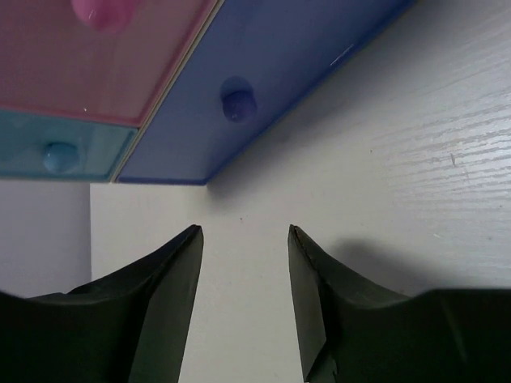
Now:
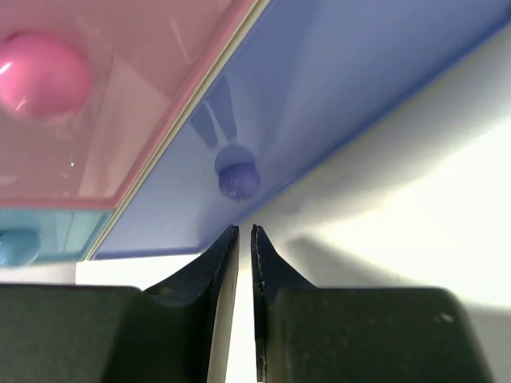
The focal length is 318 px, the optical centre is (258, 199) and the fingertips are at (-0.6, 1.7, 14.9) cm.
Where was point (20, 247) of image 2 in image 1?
[64, 159]
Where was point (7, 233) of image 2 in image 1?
[55, 145]
